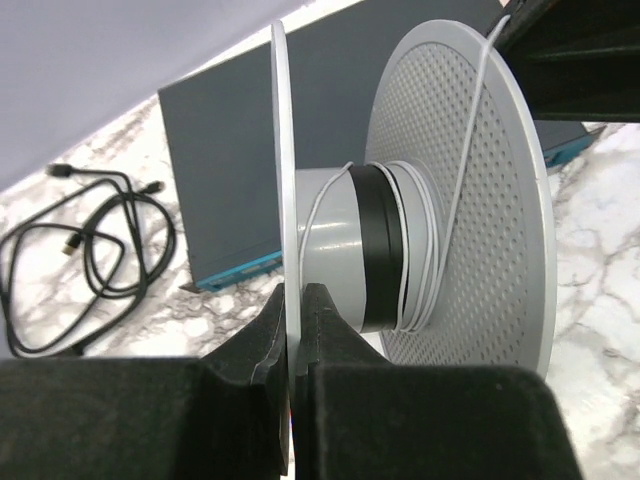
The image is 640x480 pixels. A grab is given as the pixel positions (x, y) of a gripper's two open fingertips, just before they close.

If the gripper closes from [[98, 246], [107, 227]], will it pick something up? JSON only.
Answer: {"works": true}

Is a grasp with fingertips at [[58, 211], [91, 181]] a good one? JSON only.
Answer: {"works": false, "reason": "misses"}

